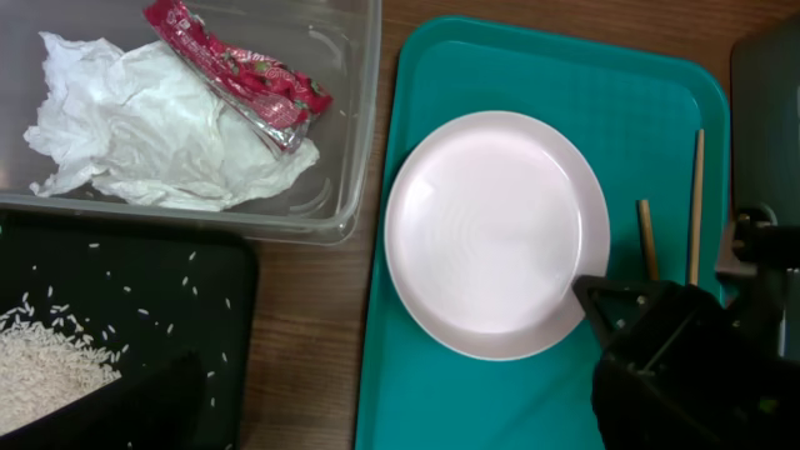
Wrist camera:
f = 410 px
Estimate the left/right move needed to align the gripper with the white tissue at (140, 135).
17.9 cm left.
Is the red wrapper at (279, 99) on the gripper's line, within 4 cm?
No.
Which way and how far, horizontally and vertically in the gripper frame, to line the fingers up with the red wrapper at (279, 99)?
8.5 cm left; 2.7 cm up.
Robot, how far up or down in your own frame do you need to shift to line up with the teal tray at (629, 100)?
1.3 cm up.
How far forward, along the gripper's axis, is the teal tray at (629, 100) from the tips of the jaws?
31.1 cm.
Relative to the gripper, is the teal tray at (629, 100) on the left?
No.
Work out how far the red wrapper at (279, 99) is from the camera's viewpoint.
28.6 cm.
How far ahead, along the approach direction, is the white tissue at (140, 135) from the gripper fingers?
20.6 cm.
